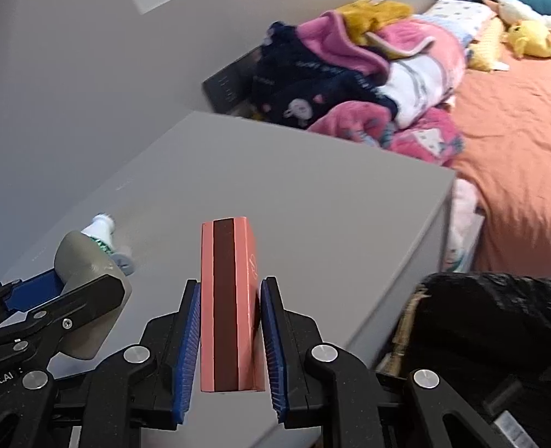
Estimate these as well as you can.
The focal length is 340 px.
Operator: Report the depth difference of the spot at pixel column 351, row 270 with respect to the slim pink box at column 228, row 304. (Unit: m) Answer in JSON.
Robot: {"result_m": 0.170}
